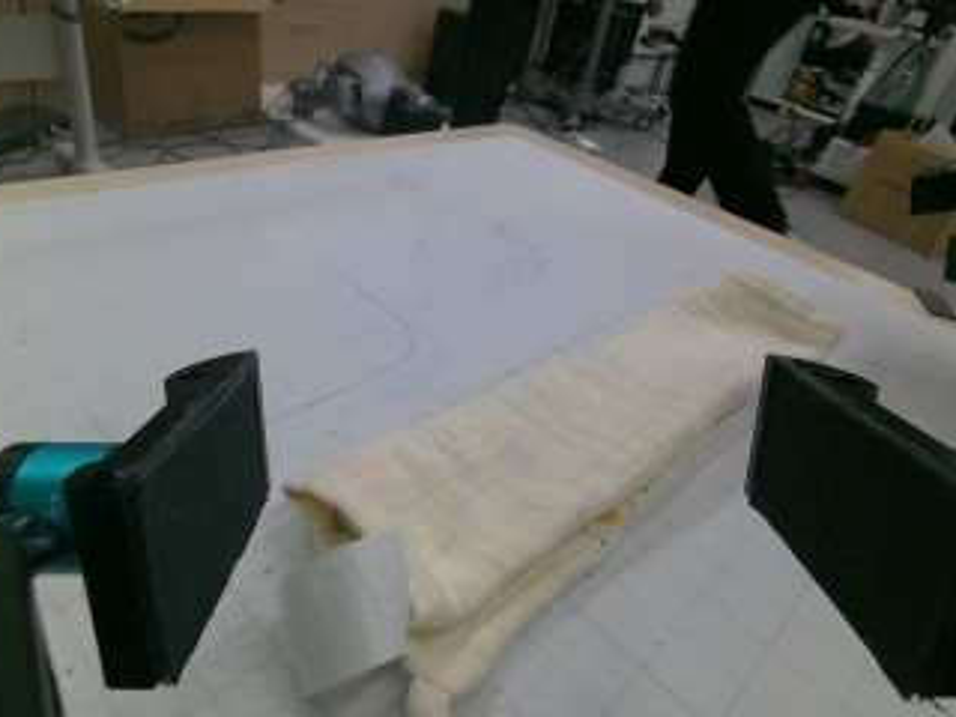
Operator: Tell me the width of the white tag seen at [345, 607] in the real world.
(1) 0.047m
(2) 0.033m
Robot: 2
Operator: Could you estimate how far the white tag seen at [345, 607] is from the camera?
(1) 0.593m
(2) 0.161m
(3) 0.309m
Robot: 2
